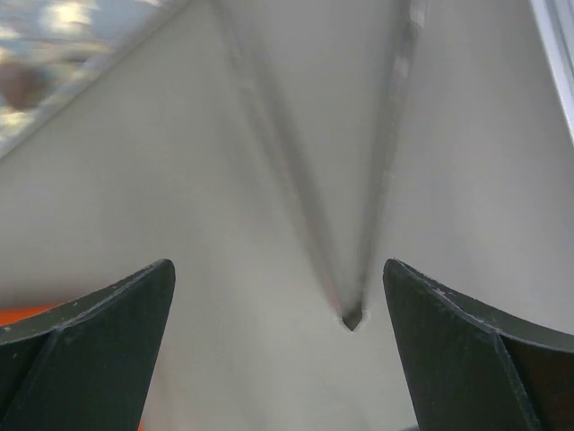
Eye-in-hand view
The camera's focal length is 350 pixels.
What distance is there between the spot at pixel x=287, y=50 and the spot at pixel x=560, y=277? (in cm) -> ~28.0 centimeters
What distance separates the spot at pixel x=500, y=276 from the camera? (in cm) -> The depth is 28.2 centimeters.
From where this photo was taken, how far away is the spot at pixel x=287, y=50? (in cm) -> Roughly 25.8 centimeters from the viewpoint.
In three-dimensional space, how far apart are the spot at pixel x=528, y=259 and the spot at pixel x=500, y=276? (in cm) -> ~2.5 centimeters
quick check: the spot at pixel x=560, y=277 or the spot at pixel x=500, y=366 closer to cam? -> The spot at pixel x=500, y=366 is closer.
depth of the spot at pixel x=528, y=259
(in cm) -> I'd say 27.9 centimeters.
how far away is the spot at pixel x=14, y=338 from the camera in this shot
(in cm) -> Estimated at 6.6 centimeters.
